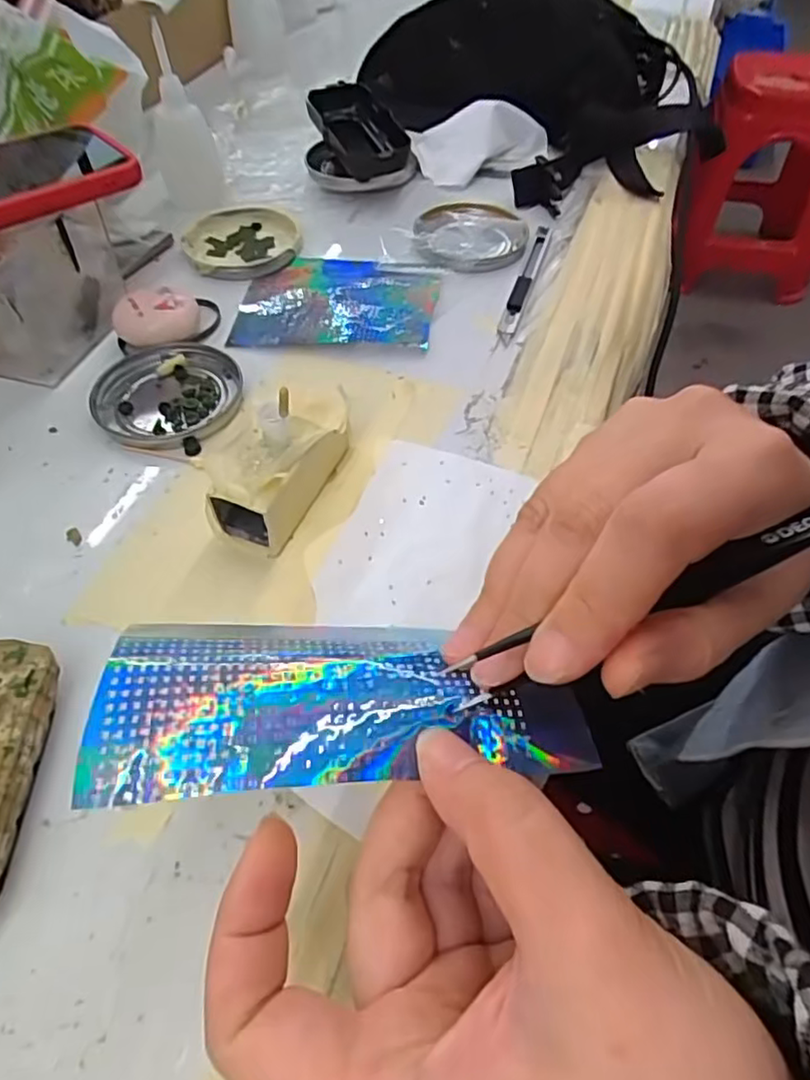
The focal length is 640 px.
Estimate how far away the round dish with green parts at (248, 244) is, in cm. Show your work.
Endpoints: (185, 254), (300, 231)
Physical span: about 8.3 cm
Span in the image = sqrt((300 - 185)^2 + (254 - 231)^2) = 117 px
Distance = focal length * physical span / span in the image = 640 * 8.3 / 117 = 45.4 cm
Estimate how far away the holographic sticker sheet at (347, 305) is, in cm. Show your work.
Endpoints: (241, 302), (437, 306)
Physical span: about 12.5 cm
Span in the image = sqrt((437 - 241)^2 + (306 - 302)^2) = 196 px
Distance = focal length * physical span / span in the image = 640 * 12.5 / 196 = 40.8 cm
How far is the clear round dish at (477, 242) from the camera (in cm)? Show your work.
Endpoints: (412, 238), (528, 238)
Physical span: about 8.2 cm
Span in the image = 528 - 412 = 116 px
Distance = focal length * physical span / span in the image = 640 * 8.2 / 116 = 45.2 cm
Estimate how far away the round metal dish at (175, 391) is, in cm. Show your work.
Endpoints: (88, 397), (243, 397)
Physical span: about 8.5 cm
Span in the image = 243 - 88 = 155 px
Distance = focal length * physical span / span in the image = 640 * 8.5 / 155 = 35.1 cm
